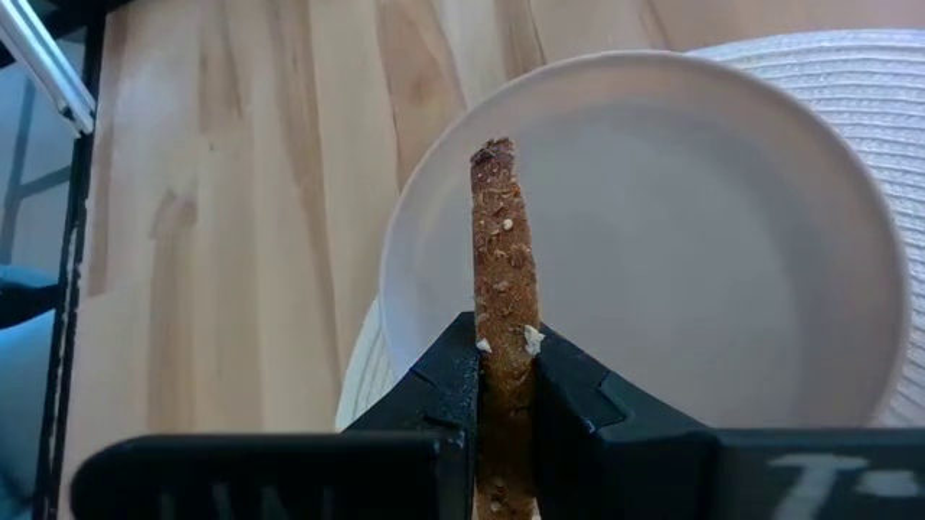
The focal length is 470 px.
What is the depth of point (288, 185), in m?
0.267
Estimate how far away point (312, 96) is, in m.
0.279
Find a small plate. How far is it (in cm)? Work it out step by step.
Position in the image: (680, 246)
Edges: (402, 195), (905, 271)
Size in pixels = √((905 − 402)² + (271 − 195)²) = 509 px
Real size ≈ 19.6 cm
Depth = focal length × real size ÷ size in pixels = 470 × 19.6 ÷ 509 = 18.1 cm
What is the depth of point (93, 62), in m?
0.362
